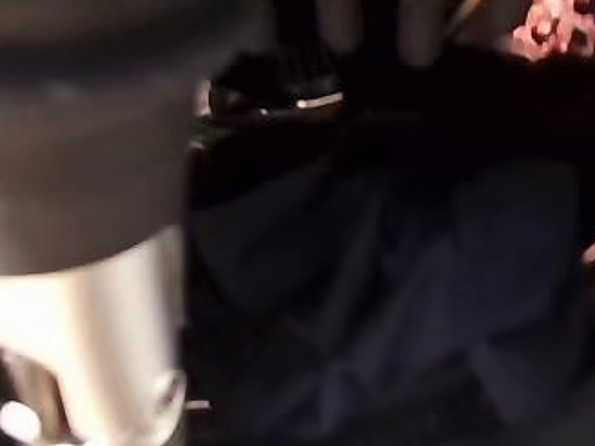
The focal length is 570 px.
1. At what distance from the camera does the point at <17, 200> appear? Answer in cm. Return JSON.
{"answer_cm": 6.6}
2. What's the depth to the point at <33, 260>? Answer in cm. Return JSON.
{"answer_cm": 7.3}
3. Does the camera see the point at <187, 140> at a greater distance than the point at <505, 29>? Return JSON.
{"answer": false}
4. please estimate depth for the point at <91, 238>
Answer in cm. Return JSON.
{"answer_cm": 7.3}
